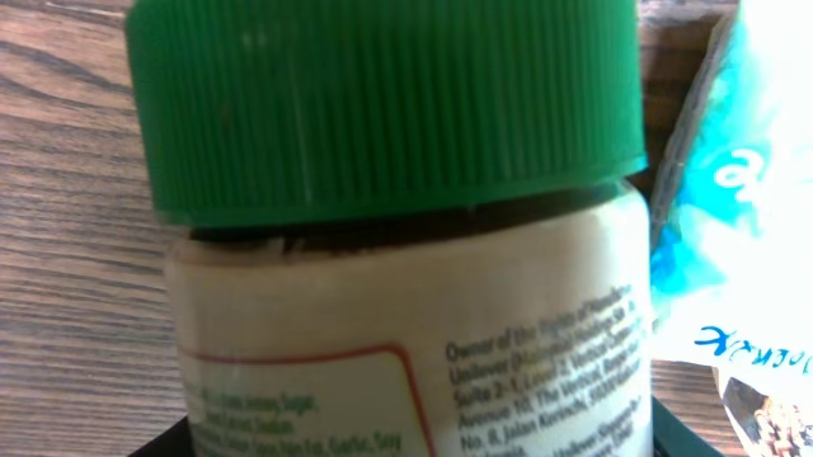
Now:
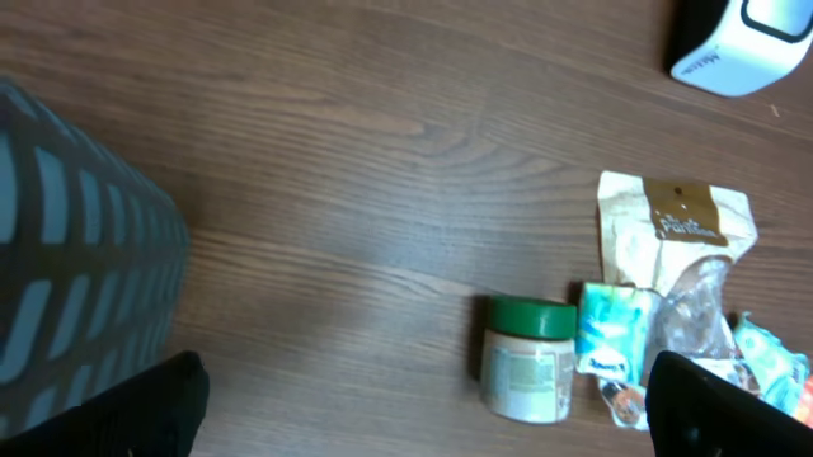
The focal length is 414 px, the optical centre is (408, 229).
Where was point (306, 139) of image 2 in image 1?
out of view
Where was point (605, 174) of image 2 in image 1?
out of view
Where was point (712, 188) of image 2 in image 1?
out of view
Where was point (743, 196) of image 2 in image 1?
out of view
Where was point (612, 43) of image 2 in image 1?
out of view
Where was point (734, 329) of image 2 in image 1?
out of view
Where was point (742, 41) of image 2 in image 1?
out of view
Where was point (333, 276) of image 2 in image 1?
out of view
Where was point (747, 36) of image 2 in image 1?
out of view
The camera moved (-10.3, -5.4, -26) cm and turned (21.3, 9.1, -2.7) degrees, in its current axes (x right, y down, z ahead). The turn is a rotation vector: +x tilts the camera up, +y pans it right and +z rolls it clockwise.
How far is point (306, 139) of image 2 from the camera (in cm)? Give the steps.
Same point in image 1: out of view, so can't triangulate
Estimated depth ~ 33.0 cm
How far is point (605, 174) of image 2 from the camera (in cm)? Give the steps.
Same point in image 1: out of view, so can't triangulate
Estimated depth ~ 38.2 cm
